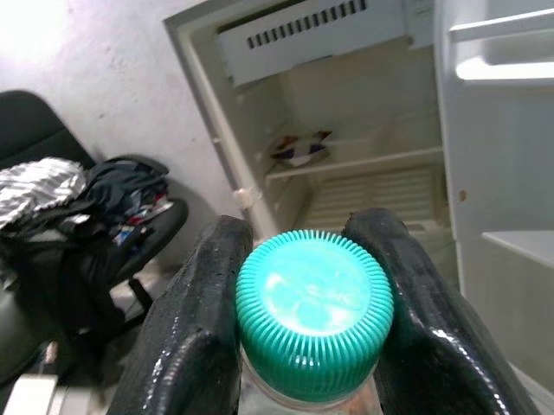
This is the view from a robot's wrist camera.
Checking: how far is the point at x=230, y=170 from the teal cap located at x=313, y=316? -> roughly 66.2cm
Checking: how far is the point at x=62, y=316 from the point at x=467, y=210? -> roughly 95.8cm
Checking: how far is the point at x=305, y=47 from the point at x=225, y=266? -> roughly 62.1cm
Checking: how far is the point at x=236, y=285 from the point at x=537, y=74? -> roughly 33.4cm
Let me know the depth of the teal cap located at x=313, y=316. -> roughly 6.4cm
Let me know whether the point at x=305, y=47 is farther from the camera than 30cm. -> yes
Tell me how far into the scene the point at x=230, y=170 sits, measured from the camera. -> roughly 71.2cm
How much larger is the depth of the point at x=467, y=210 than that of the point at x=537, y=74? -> roughly 16.3cm
